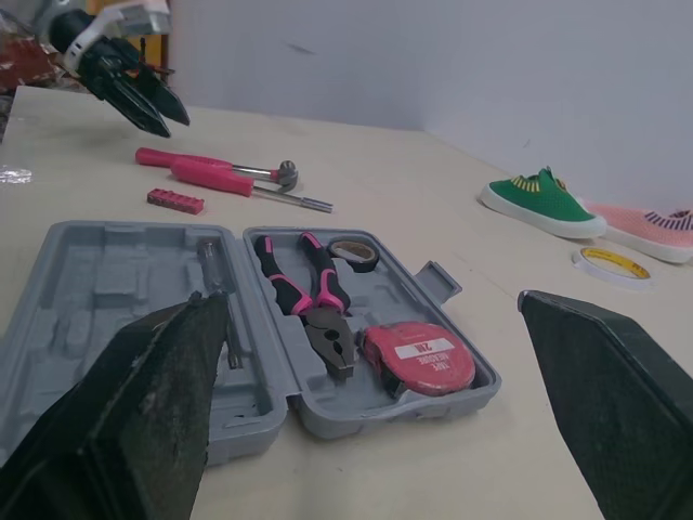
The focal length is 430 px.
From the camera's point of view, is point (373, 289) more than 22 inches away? No
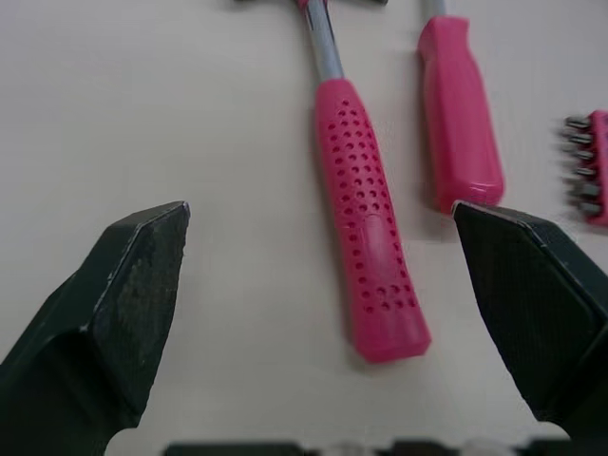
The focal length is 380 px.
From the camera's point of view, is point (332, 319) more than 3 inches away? Yes
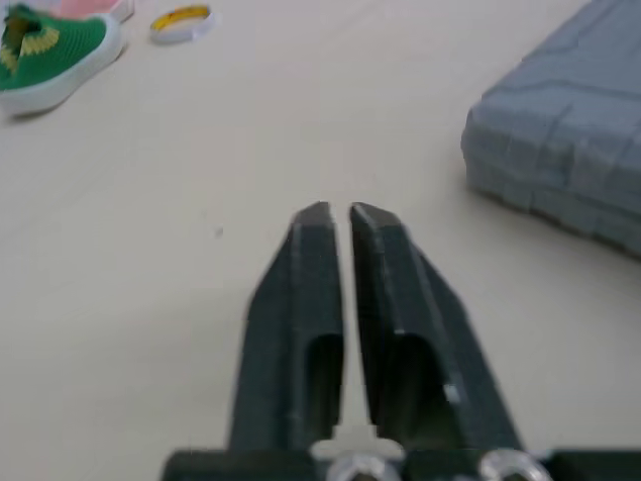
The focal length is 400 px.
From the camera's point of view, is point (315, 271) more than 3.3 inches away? No
